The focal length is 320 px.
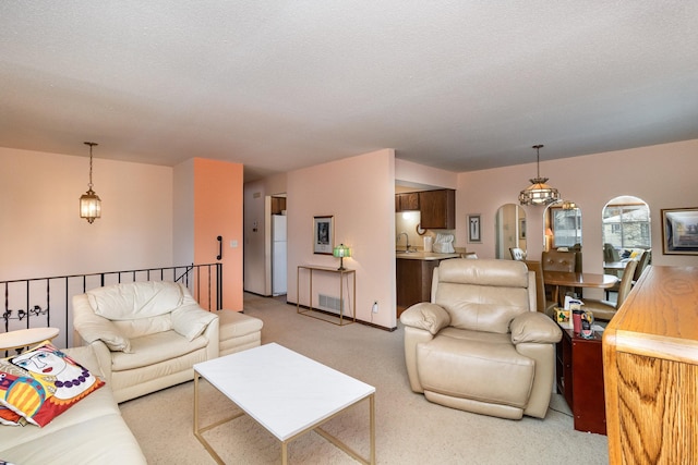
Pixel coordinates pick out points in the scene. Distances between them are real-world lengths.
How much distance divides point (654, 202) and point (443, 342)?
441cm

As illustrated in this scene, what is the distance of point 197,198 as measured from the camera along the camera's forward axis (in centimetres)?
492

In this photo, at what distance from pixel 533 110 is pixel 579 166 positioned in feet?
9.17

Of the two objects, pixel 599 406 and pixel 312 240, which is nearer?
pixel 599 406

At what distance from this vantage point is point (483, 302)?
9.40 feet

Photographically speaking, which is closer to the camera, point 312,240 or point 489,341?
point 489,341

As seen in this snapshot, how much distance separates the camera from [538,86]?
8.58 ft

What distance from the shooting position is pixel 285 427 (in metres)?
1.47

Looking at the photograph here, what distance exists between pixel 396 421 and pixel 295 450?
2.40 ft

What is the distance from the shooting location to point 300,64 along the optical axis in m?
2.23

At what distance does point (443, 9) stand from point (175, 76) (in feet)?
6.27

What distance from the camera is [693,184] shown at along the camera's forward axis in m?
4.34

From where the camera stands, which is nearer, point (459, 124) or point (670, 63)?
point (670, 63)

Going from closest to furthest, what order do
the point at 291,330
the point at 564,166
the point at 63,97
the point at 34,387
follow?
1. the point at 34,387
2. the point at 63,97
3. the point at 291,330
4. the point at 564,166

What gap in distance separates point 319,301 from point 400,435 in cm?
358

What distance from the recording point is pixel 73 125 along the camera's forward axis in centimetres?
342

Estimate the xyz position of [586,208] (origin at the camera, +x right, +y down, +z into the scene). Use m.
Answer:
(3.76, -0.38, 5.11)

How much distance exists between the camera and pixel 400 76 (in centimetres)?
242

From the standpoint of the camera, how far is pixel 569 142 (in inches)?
169

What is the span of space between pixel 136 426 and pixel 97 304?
1.27 meters

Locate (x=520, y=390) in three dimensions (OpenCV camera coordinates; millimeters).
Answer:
(1162, 1070, 2182)

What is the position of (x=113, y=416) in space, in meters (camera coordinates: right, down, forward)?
(-1.19, 0.93, 1.63)

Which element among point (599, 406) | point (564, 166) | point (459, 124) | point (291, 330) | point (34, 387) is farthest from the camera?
point (564, 166)
